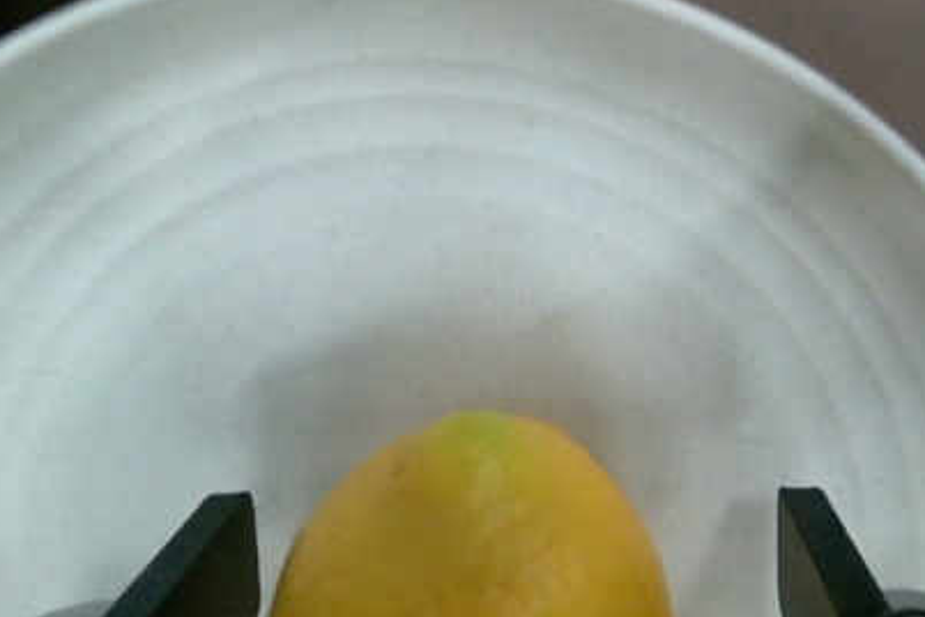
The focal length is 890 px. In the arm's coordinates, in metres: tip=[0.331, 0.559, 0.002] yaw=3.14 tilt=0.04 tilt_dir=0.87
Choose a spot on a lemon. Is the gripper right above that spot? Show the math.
Lemon: at (470, 579)
Going straight down, the gripper lands at: (517, 505)
Offset right in the picture ≈ -0.002 m
Offset up in the picture ≈ 0.014 m (as if seen from straight overhead; perspective puts the point's pixel below the landing spot)
Picture right, in the arm's axes = (cos(yaw), sin(yaw)) = (cos(3.14), sin(3.14)) = (-1.000, 0.002)
Picture up, in the arm's axes = (-sin(yaw), cos(yaw)) = (-0.002, -1.000)
Move = offset right × picture right + offset up × picture up = -0.002 × (-1.000, 0.002) + 0.014 × (-0.002, -1.000) = (0.002, -0.014) m
New position = tip + move = (0.331, 0.559) + (0.002, -0.014) = (0.333, 0.545) m
Distance to move = √(0.002² + (-0.014)²) = 0.014 m
Lined up (within 0.02 m)? 0.014 < 0.02, so yes
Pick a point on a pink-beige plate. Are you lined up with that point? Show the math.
Pink-beige plate: at (525, 199)
Going straight down, the gripper lands at: (517, 505)
Offset right in the picture ≈ 0.003 m
Offset up in the picture ≈ 0.058 m
Picture right, in the arm's axes = (cos(yaw), sin(yaw)) = (cos(3.14), sin(3.14)) = (-1.000, 0.002)
Picture up, in the arm's axes = (-sin(yaw), cos(yaw)) = (-0.002, -1.000)
Move = offset right × picture right + offset up × picture up = 0.003 × (-1.000, 0.002) + 0.058 × (-0.002, -1.000) = (-0.003, -0.058) m
New position = tip + move = (0.331, 0.559) + (-0.003, -0.058) = (0.328, 0.501) m
Distance to move = √((-0.003)² + (-0.058)²) = 0.058 m
Lined up (within 0.02 m)? 0.058 ≥ 0.02, so no
